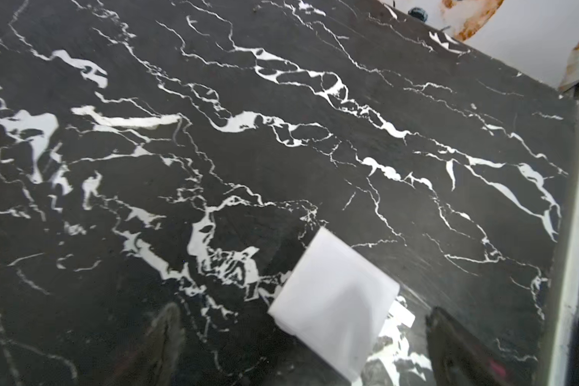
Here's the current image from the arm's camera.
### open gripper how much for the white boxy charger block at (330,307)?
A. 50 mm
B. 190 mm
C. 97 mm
A

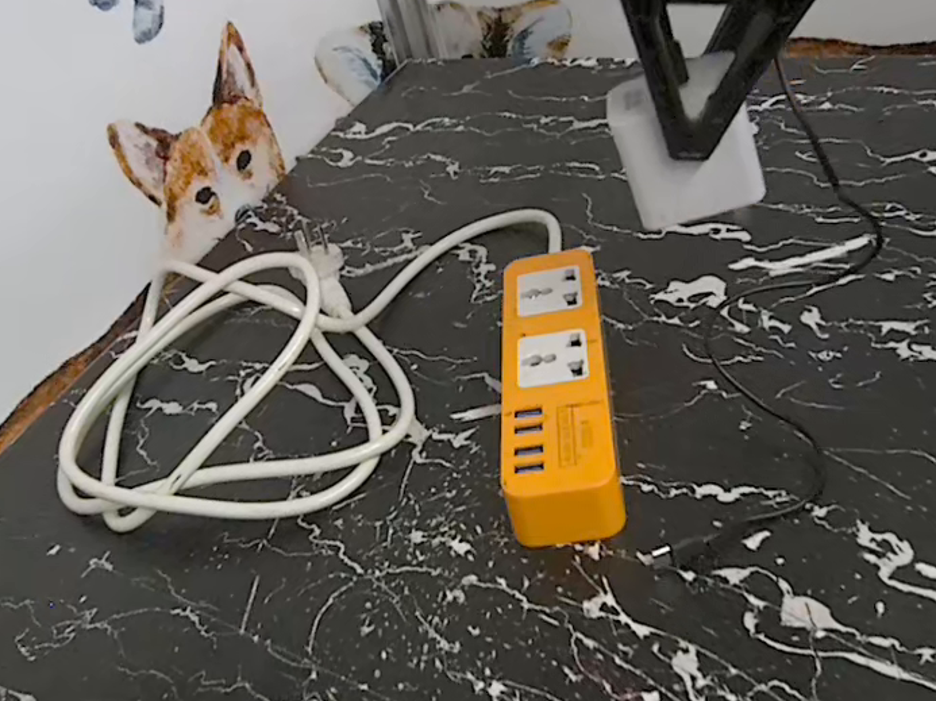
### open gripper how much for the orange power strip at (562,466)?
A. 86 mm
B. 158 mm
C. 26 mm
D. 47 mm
D

